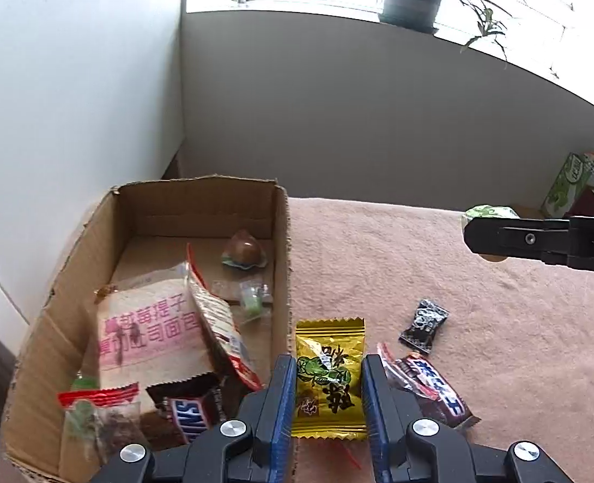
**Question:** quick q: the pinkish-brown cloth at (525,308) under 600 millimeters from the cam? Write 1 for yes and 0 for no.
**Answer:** 1

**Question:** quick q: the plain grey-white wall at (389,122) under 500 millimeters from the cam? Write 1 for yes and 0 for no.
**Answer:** 0

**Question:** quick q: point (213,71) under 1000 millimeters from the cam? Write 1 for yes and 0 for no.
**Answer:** 1

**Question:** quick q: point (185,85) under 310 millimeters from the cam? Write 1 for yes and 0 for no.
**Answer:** 0

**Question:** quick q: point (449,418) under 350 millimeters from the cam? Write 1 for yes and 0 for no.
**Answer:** 1

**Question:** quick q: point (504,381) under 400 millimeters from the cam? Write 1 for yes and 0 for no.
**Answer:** 1

